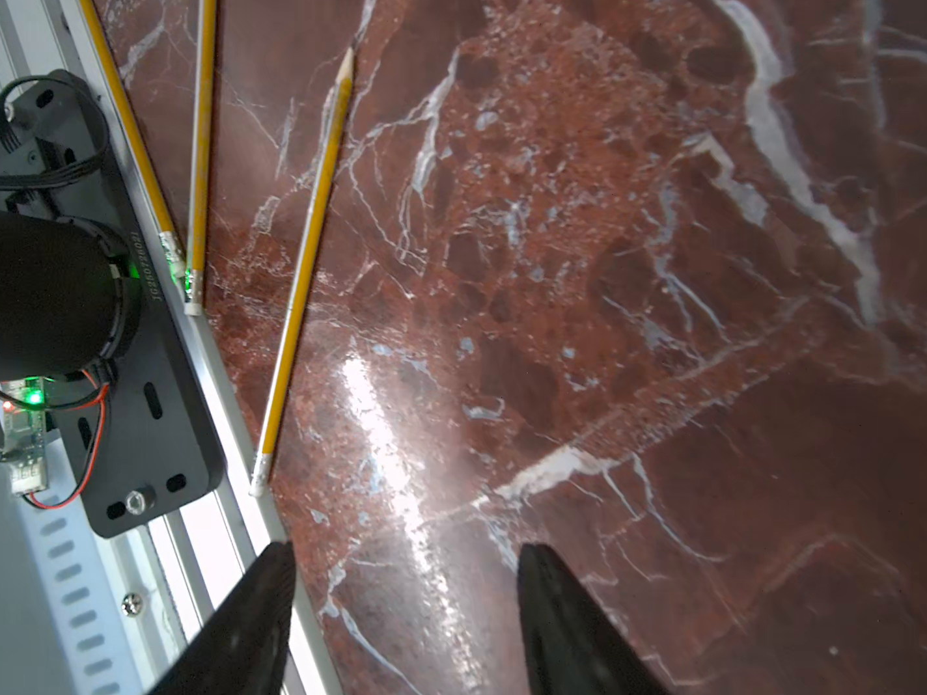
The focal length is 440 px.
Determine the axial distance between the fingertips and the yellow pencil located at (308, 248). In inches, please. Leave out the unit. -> 4
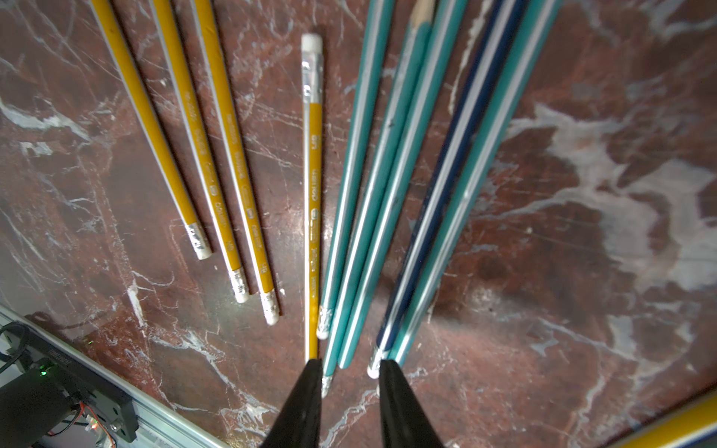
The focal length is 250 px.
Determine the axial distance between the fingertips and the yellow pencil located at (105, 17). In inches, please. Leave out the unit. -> 3
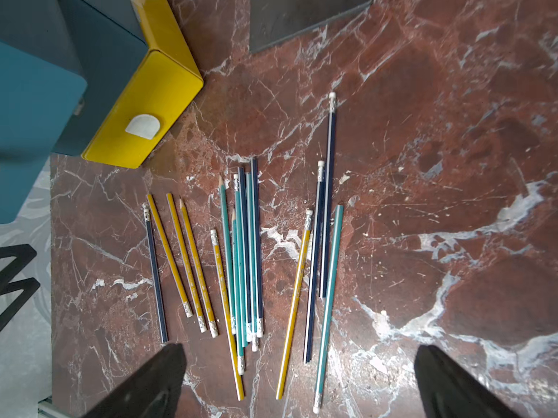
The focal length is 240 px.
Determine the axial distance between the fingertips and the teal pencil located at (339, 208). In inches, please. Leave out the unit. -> 6
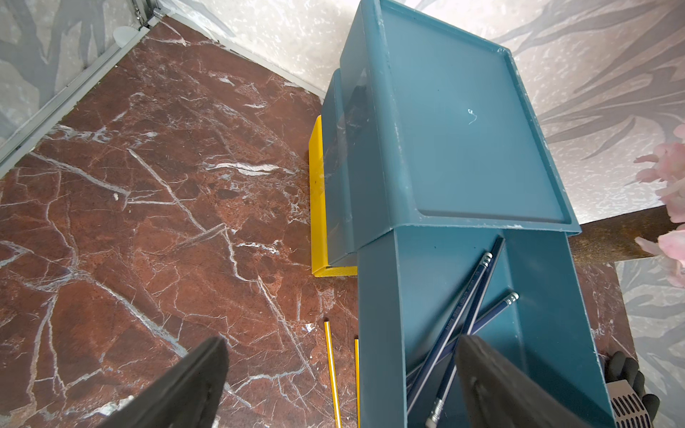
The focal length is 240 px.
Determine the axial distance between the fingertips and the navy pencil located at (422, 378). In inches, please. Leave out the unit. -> 2
